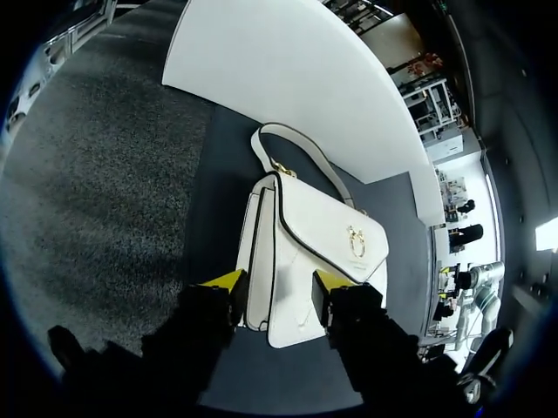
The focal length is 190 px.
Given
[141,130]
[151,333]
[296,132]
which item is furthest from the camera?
[296,132]

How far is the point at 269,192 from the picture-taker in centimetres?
14.3

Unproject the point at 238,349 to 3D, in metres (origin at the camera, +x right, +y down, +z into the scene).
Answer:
(-0.040, 0.142, 0.140)

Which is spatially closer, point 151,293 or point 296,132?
point 151,293

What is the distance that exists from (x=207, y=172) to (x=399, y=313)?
612mm

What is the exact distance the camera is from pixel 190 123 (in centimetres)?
16.0

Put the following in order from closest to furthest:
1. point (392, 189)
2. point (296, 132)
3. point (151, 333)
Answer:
point (151, 333) < point (296, 132) < point (392, 189)

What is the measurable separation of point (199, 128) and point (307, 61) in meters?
0.124

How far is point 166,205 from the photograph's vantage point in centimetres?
13.4

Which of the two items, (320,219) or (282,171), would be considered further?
(282,171)

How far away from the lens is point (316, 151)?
0.245 metres

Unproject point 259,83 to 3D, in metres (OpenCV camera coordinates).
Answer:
(-0.019, -0.123, 0.152)

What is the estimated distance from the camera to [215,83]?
151 mm

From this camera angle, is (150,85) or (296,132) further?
(296,132)

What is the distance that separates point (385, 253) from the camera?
0.213 metres

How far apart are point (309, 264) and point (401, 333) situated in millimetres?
88

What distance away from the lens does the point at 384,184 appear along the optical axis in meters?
0.446

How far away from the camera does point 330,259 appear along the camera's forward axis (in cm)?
14.2

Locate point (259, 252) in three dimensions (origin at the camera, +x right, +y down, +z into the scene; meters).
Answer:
(-0.013, 0.031, 0.124)

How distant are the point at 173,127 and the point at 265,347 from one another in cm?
24.6

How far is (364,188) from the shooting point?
1.151ft

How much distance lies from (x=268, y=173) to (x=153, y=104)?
5.63 inches

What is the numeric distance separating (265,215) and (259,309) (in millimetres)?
67
